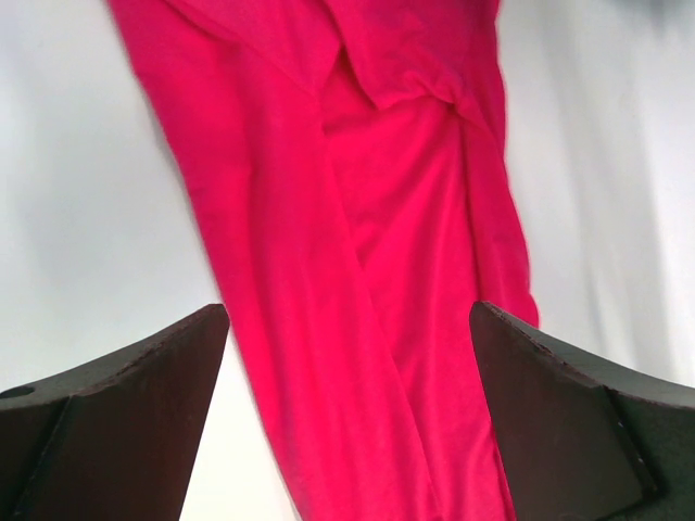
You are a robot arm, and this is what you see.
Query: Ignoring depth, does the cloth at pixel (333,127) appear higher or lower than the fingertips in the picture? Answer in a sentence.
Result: The cloth at pixel (333,127) is higher in the picture.
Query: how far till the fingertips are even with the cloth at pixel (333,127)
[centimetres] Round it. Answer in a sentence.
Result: The approach-axis offset between the TCP and the cloth at pixel (333,127) is 16 centimeters.
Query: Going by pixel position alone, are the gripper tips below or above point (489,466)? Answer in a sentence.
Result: In the photo, the gripper tips are above point (489,466).
